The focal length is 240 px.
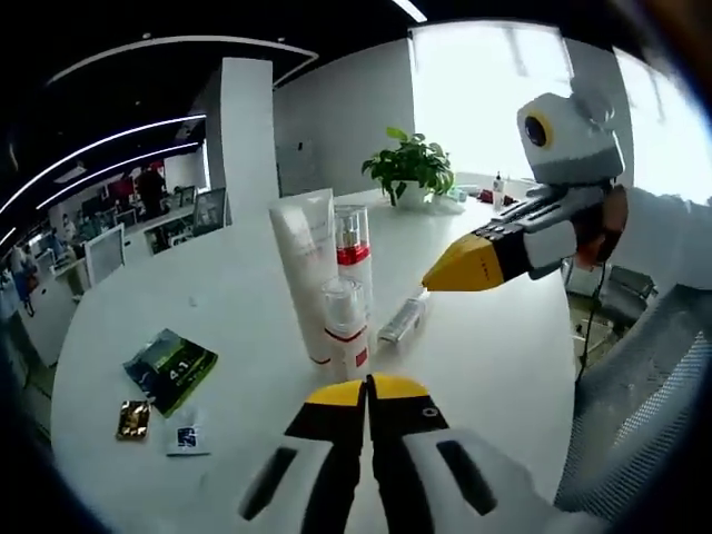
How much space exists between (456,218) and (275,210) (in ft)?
2.640

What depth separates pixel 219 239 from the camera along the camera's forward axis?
74.2 centimetres

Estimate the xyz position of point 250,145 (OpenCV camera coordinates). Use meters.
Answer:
(-1.319, -1.475, 2.332)

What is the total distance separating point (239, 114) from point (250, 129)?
262mm

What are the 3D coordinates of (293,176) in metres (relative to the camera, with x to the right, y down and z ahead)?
(-0.966, -1.312, 3.104)

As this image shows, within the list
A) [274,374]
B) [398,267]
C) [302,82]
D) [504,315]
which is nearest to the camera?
[274,374]

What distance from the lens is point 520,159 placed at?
1689mm

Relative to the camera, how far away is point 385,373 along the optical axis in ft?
0.779

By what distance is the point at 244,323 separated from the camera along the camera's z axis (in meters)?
0.321

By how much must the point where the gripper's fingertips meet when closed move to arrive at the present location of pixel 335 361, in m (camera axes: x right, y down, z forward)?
(-0.020, 0.032, 0.072)

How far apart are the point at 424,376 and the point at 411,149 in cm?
86.8

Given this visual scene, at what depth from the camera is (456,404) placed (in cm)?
18.9

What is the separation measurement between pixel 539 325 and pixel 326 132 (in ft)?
10.284

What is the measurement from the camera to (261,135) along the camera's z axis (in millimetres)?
2397

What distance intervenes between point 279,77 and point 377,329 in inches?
169.41

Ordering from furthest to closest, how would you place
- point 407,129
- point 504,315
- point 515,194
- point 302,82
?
point 302,82 > point 407,129 > point 515,194 > point 504,315

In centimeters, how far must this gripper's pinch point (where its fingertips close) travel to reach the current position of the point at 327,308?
6.3

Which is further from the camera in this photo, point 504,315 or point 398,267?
point 398,267

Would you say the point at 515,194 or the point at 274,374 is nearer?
the point at 274,374

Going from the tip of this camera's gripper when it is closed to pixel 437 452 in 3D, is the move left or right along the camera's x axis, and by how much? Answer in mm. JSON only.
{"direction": "right", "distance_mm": 24}

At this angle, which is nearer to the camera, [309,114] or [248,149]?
[248,149]

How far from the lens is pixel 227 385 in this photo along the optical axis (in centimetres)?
21.4

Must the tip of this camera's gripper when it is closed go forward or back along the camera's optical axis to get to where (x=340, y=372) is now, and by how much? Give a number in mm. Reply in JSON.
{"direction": "forward", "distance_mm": 74}

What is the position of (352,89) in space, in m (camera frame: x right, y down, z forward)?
(-0.102, -2.186, 2.280)

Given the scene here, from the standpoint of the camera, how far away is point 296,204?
0.160 meters

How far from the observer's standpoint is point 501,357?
23.3 cm

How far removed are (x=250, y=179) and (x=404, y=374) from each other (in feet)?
9.453
